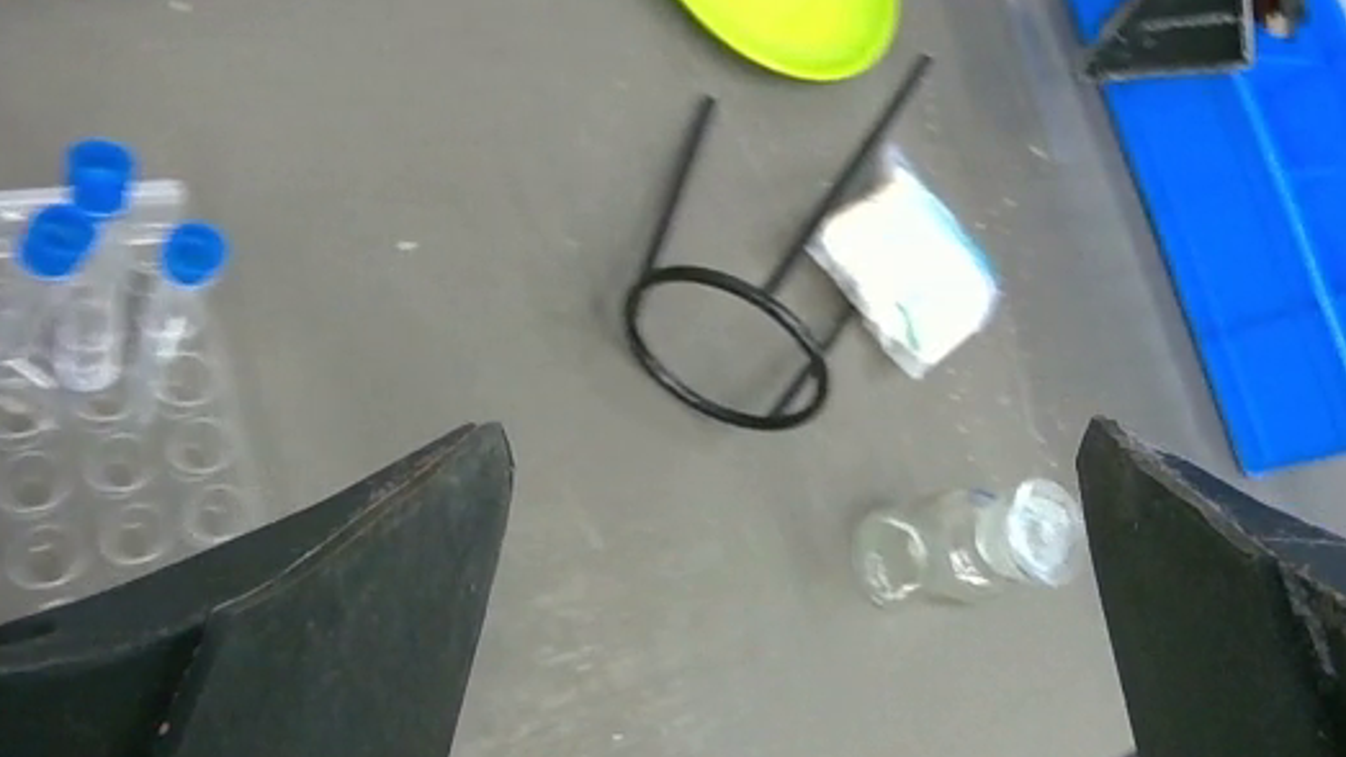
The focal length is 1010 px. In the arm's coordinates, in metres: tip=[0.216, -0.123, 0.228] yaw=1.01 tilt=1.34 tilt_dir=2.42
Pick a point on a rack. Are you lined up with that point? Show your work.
Rack: at (75, 472)
Where the gripper would land if lowered straight down: (405, 615)
Error right in the image ≈ -0.096 m
Error up in the image ≈ 0.026 m
Image right, in the arm's axes = (cos(yaw), sin(yaw)) = (cos(1.01), sin(1.01)) = (0.532, 0.847)
Image up, in the arm's axes = (-sin(yaw), cos(yaw)) = (-0.847, 0.532)
Move = error right × image right + error up × image up = -0.096 × (0.532, 0.847) + 0.026 × (-0.847, 0.532) = (-0.073, -0.067) m
Goal = tip + move = (0.216, -0.123) + (-0.073, -0.067) = (0.143, -0.190) m
Length of the move = √((-0.073)² + (-0.067)²) = 0.099 m
Lined up (within 0.02 m)? 0.099 ≥ 0.02, so no
